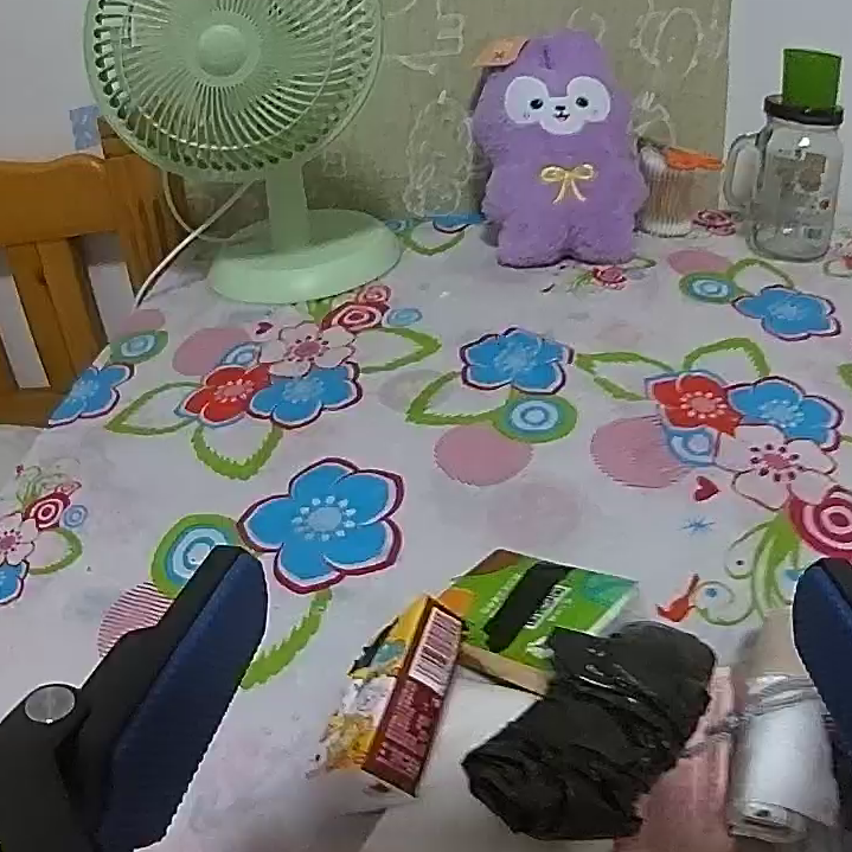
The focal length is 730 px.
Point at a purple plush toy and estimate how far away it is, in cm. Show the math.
Location: (567, 187)
Edge pixels: (491, 161), (630, 141)
Size in pixels = sqrt((630 - 491)^2 + (161 - 141)^2) = 140 px
True size ≈ 12.3 cm
Depth = focal length * true size / size in pixels = 730 * 12.3 / 140 = 64.1 cm
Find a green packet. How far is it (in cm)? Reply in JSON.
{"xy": [514, 600], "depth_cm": 27.0}
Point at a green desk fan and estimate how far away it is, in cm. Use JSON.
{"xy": [231, 27], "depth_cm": 41.1}
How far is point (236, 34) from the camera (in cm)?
41.3
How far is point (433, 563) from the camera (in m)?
0.33
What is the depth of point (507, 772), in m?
0.19
